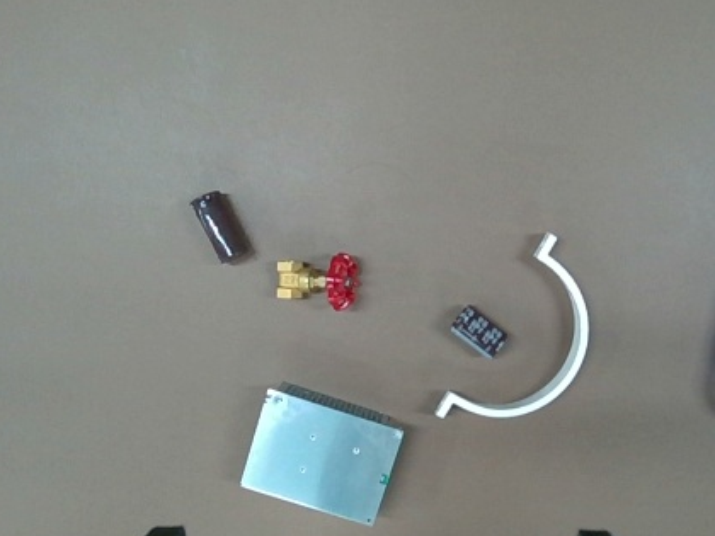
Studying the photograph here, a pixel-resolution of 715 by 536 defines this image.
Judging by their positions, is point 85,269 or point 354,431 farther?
point 85,269

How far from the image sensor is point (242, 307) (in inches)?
25.17

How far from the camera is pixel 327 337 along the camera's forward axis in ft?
2.079

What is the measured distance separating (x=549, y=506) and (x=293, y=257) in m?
0.348

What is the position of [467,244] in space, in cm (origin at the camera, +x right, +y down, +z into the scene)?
(10.4, -2.2, 61.7)

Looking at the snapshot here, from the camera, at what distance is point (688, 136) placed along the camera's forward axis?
591mm

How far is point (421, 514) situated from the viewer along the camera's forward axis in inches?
25.00

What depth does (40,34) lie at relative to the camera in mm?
641

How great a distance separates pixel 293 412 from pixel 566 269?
0.286 metres

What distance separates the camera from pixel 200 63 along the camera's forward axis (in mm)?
629

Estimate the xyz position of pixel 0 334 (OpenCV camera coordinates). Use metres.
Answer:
(-0.340, 0.065, 0.661)

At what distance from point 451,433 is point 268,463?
0.578 feet

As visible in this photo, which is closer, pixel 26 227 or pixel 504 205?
pixel 504 205

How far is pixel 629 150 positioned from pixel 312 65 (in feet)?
0.987

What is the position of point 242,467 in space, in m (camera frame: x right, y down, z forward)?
(-0.112, 0.196, 0.649)

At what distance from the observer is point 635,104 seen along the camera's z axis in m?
0.594

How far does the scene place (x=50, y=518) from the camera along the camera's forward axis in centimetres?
66.9

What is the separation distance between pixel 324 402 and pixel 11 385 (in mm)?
308

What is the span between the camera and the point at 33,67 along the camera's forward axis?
64.4 cm

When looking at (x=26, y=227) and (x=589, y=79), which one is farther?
(x=26, y=227)

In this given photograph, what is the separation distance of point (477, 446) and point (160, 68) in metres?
0.460
